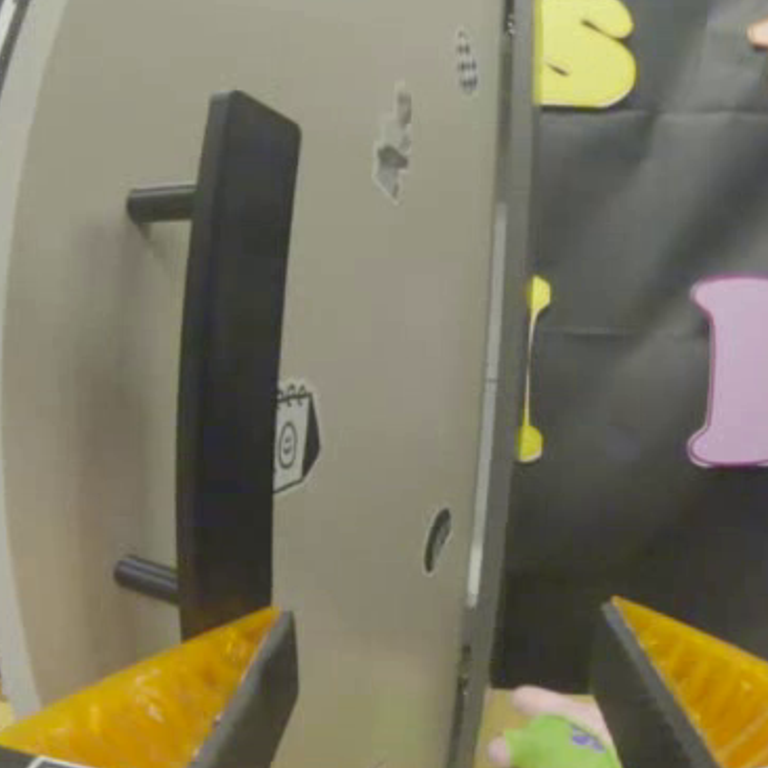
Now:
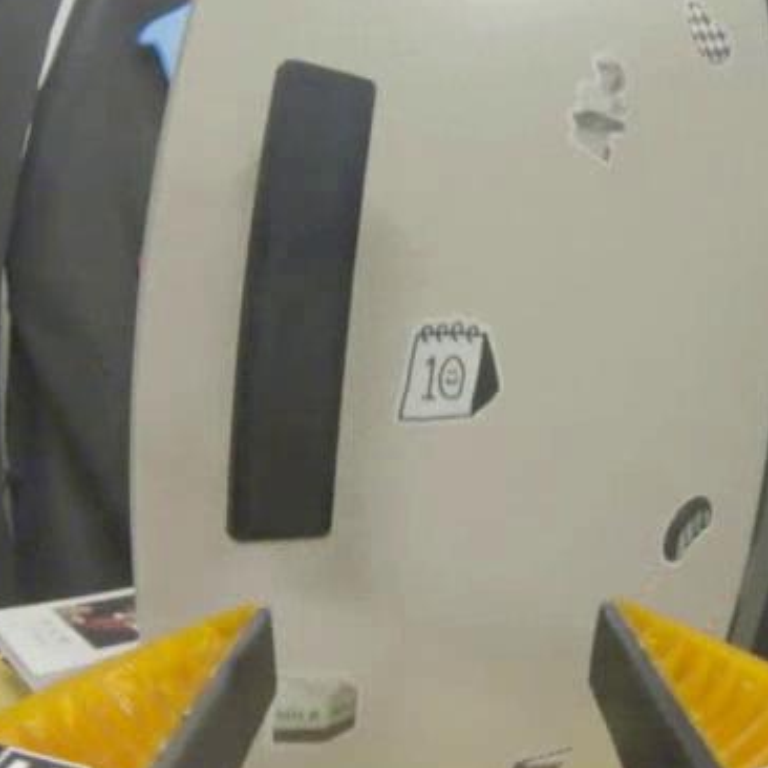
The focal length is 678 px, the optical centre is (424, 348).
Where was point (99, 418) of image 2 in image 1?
hidden
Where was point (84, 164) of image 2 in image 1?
hidden
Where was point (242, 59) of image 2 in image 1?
moved
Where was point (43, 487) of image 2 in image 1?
out of view
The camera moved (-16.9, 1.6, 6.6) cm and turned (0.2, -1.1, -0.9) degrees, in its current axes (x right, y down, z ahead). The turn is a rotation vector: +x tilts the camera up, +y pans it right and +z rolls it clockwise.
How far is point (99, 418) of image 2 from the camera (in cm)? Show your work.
Match in image 1: hidden, so can't triangulate
Estimated depth ≈ 99.3 cm
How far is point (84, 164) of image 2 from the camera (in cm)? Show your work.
Match in image 1: hidden, so can't triangulate
Estimated depth ≈ 102.1 cm
